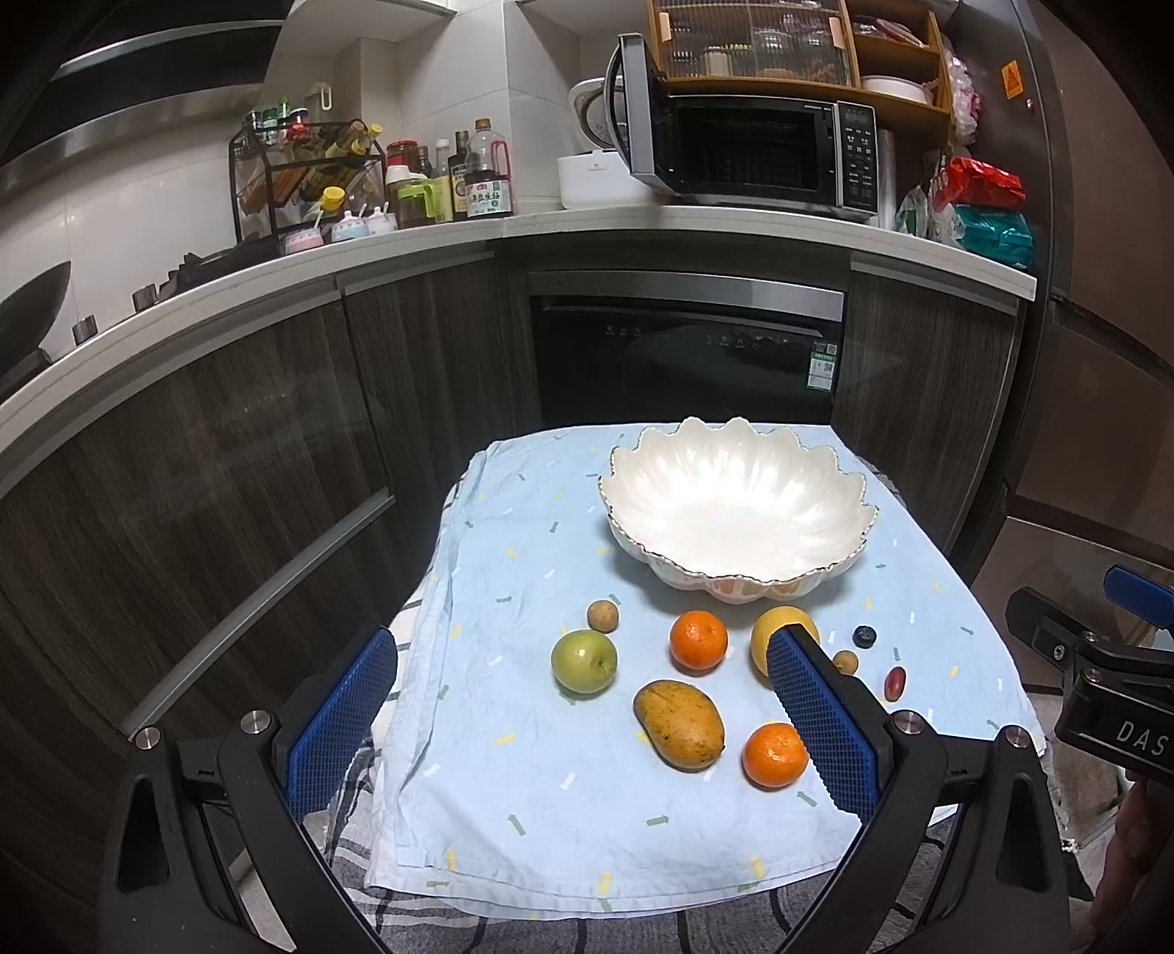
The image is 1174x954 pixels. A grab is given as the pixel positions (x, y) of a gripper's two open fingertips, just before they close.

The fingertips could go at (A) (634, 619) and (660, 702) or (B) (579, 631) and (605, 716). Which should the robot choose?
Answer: B

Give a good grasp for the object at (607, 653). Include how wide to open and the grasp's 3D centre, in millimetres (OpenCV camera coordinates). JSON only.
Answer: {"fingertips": [[540, 676], [630, 667]], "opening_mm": 69, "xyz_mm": [4, 130, 322]}

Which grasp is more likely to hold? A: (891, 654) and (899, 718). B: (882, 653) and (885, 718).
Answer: A

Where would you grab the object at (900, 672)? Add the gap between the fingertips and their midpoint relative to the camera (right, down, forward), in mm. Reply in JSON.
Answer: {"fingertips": [[874, 682], [914, 687]], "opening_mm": 40, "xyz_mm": [254, 150, 278]}

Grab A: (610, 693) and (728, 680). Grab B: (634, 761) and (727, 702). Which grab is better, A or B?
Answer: B

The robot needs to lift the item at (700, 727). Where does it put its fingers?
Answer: [[635, 745], [722, 707]]

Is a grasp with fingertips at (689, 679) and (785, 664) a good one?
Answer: No

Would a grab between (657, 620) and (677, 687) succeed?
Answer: No

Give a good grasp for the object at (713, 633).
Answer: [[656, 641], [738, 656]]

